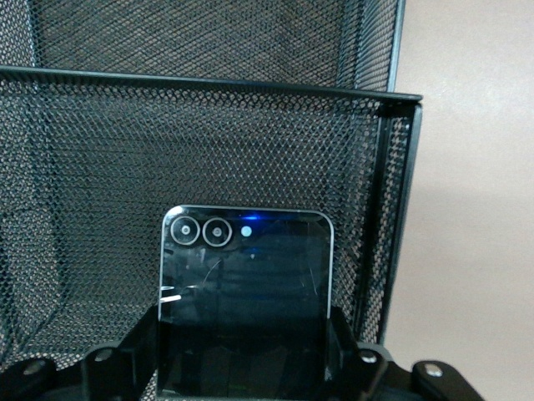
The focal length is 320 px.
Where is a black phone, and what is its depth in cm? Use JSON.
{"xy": [245, 275], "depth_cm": 14.0}
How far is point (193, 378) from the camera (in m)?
0.14
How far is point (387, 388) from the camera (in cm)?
10.0
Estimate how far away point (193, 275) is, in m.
0.14
